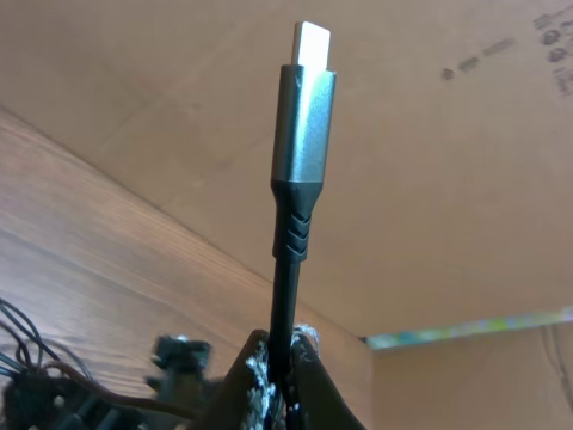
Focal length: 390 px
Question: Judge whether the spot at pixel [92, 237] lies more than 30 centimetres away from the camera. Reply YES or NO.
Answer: YES

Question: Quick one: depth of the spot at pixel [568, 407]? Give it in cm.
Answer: ~75.7 centimetres

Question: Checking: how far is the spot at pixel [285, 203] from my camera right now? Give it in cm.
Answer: ~8.5 centimetres

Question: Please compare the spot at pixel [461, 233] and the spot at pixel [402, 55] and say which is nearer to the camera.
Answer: the spot at pixel [402, 55]

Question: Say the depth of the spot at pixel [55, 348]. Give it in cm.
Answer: ~50.7 centimetres

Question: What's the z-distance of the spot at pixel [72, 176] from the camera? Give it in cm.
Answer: ~60.5 centimetres

